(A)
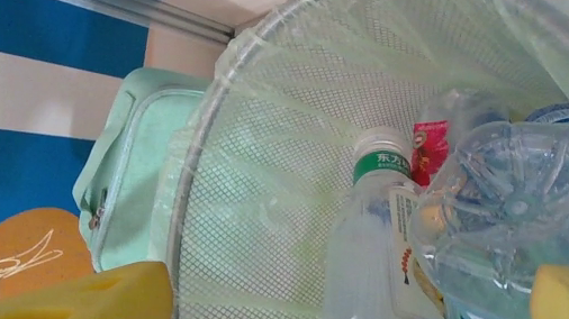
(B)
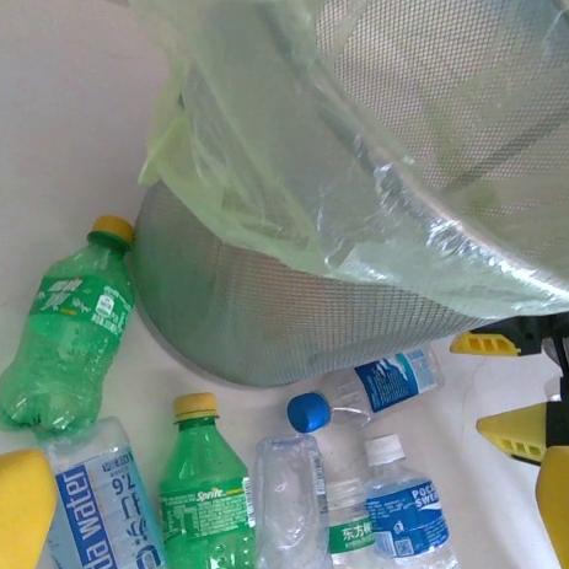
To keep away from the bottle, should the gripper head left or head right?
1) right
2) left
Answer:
1)
